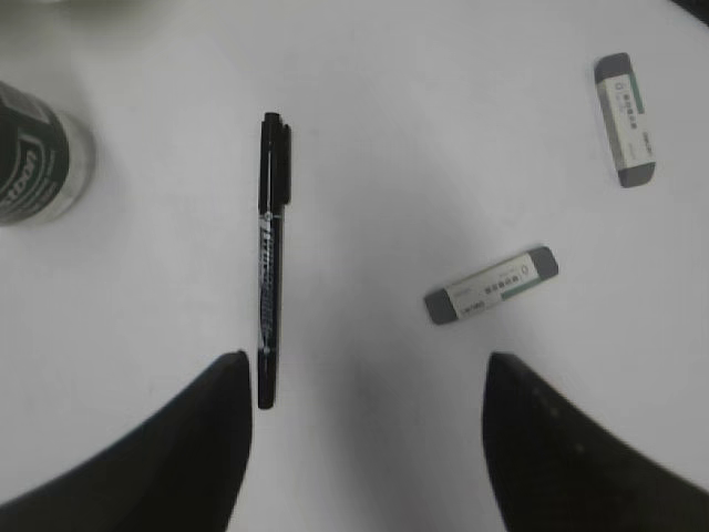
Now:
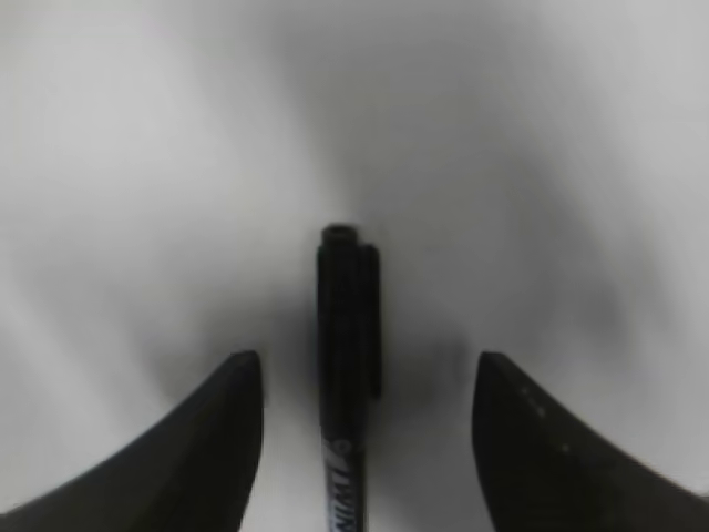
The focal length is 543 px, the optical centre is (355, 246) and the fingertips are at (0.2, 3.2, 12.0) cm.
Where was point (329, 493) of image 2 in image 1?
[260, 246]
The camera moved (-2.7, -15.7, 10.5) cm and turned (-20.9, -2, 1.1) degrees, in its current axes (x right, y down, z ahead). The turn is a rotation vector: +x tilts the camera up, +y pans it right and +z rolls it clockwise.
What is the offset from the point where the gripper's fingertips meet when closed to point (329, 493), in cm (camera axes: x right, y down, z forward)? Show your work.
In image 1: (260, 246)
Lens distortion: small
Without the rotation = (260, 246) rotated by (20.9, 2, -1.1) degrees = (272, 41)
Disparity in y = 41 - 493 = -452 px
Pixels from centre = 41 - 246 = -205 px
Depth = (focal length * move down - pixels from centre * move ahead) / disparity = (543 * (-15.7) - (-205) * 10.5) / (-452) = (-8525.1 - (-2152.5)) / (-452) = -6372.6 / (-452) = 14.1 cm
Right of the camera = (x - centre x) * depth / focal length = (329 - 355) * 14.1 / 543 = -0.7 cm
Down from the camera = (y - centre y) * depth / focal length = (493 - 246) * 14.1 / 543 = 6.4 cm
Offset = (right, down, depth) - fingertips = (-0.7, 6.4, 14.1) - (0.2, 3.2, 12.0) = (-0.9, 3.2, 2.1) cm
If I closed now, would that point be between the fingertips? no
